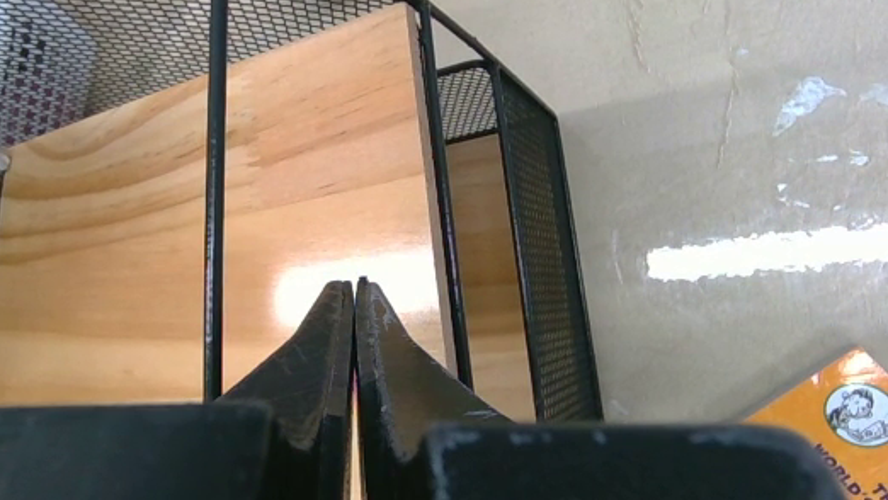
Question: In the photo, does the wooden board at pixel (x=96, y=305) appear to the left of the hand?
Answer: Yes.

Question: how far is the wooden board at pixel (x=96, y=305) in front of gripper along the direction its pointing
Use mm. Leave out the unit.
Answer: 57

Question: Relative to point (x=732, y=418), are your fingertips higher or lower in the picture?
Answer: Higher.

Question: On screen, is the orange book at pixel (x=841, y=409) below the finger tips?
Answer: Yes.

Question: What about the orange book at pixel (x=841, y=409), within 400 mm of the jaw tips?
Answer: Yes.

